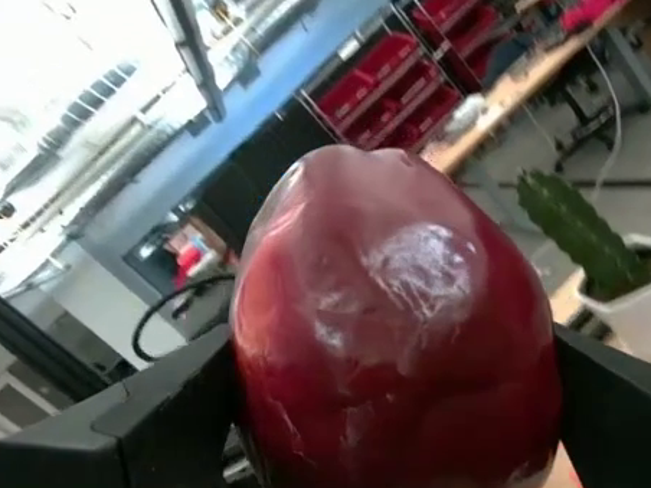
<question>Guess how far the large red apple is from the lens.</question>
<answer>7.4 cm</answer>
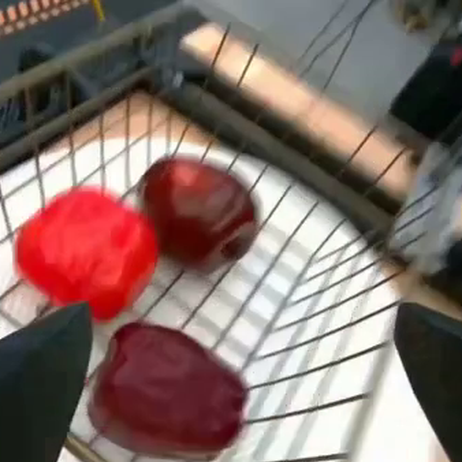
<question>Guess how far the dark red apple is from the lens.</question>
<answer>27.4 cm</answer>
